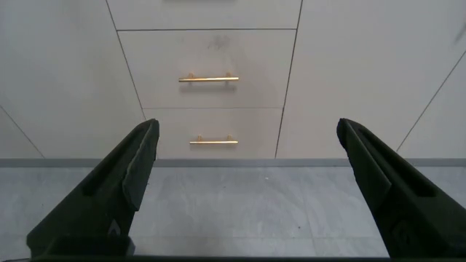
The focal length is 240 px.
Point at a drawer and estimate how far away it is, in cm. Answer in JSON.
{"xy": [248, 54], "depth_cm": 58.7}
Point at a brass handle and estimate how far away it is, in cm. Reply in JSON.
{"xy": [222, 142], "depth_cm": 80.7}
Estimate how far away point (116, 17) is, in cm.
52.1
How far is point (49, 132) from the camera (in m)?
0.824
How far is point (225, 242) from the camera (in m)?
0.776
